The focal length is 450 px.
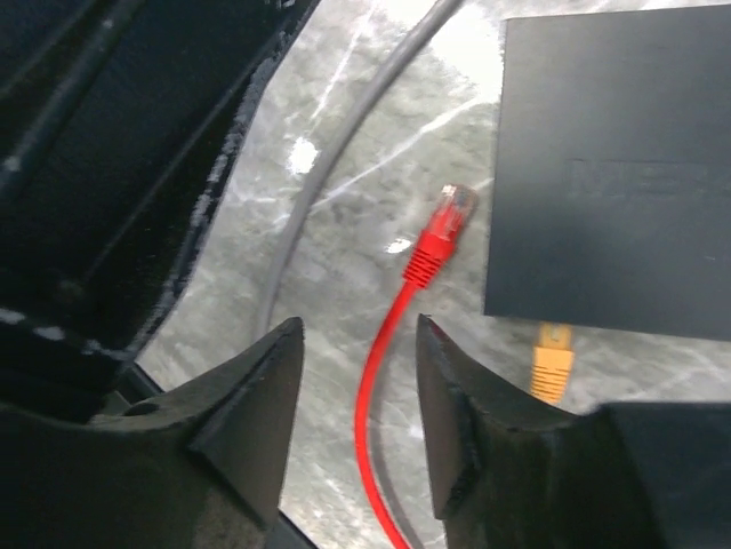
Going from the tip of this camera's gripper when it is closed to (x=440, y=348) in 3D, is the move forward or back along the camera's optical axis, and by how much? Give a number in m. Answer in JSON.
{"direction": "back", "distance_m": 0.039}

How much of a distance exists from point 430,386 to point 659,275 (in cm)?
9.1

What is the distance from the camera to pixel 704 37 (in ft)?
0.421

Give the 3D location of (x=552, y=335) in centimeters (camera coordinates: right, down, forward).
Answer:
(6.6, 2.4, 16.7)

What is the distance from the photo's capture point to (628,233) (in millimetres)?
143

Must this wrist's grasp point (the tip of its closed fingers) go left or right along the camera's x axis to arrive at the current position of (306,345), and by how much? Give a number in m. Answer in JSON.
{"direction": "left", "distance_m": 0.027}

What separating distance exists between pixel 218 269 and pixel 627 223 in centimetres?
17.7

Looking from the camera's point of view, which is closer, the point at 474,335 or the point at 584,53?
the point at 584,53

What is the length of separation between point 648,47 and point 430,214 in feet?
0.297

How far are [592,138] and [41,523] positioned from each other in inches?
6.12

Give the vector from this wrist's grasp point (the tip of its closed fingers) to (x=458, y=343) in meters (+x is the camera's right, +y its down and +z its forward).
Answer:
(0.042, 0.012, 0.044)

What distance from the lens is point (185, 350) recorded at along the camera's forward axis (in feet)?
0.783

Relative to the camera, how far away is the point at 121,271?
0.200ft

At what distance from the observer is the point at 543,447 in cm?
4.3

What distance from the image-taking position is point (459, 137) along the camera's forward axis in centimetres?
17.7

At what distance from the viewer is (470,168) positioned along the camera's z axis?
7.02 inches

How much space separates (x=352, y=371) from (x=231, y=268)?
0.253 feet

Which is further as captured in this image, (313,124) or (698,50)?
(313,124)

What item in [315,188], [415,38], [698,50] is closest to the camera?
[698,50]

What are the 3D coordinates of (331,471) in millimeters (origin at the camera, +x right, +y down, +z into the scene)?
(-21, 101, 226)

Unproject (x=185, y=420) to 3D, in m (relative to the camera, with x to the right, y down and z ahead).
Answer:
(-0.027, 0.022, 0.065)

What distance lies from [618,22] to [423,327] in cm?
10.9

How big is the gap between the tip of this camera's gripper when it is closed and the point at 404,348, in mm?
58

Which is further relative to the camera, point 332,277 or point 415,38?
point 332,277

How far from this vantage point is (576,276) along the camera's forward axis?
150mm

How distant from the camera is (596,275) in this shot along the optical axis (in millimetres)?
148

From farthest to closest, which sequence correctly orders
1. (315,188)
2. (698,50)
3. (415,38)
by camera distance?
(315,188) > (415,38) > (698,50)
